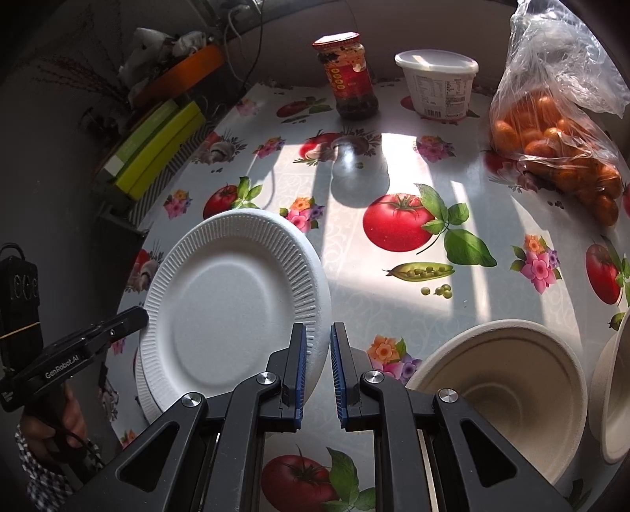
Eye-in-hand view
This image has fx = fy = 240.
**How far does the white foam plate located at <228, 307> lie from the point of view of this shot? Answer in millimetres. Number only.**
163

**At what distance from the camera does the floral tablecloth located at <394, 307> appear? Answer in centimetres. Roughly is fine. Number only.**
18

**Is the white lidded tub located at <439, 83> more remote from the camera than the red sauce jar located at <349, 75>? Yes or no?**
no

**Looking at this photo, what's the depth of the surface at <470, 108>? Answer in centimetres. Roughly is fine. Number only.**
26

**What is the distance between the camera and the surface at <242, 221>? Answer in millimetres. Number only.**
174

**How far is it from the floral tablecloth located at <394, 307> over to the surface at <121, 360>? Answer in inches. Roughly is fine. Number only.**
15

